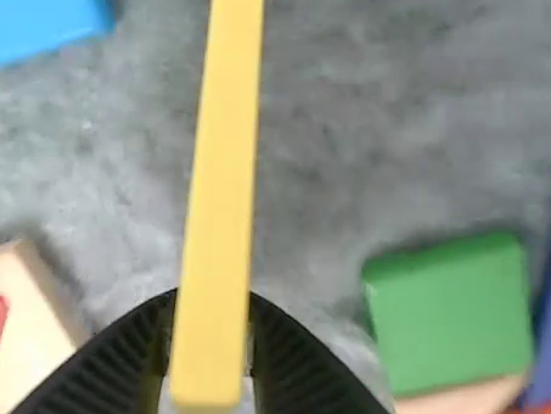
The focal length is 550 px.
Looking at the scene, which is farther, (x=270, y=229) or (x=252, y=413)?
(x=252, y=413)

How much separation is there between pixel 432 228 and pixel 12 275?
0.100 m

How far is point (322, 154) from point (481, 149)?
0.034 meters

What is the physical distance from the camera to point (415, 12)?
113 mm

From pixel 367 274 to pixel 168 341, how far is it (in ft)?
0.165

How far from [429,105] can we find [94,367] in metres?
0.086

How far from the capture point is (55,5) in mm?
104

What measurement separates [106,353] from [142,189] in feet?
0.141

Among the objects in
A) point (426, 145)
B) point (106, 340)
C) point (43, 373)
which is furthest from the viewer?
point (43, 373)

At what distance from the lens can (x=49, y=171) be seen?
126 millimetres

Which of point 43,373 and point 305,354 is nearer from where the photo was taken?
point 305,354

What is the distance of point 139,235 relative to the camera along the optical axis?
0.133 metres

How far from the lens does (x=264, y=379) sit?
3.88 inches

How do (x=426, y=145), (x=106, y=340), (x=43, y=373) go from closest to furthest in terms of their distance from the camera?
(x=106, y=340) → (x=426, y=145) → (x=43, y=373)

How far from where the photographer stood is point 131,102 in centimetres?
12.0

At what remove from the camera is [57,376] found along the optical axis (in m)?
0.091

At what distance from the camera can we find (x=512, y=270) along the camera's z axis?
128 millimetres

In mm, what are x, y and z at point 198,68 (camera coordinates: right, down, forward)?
(-16, -29, 117)

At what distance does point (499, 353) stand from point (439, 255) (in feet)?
0.100

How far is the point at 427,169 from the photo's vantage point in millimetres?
126

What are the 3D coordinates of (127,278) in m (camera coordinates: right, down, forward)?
(-0.038, 0.018, 0.137)

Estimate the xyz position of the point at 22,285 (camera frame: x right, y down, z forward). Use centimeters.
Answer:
(-6.1, 1.9, 12.9)

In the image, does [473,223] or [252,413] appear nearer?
[473,223]
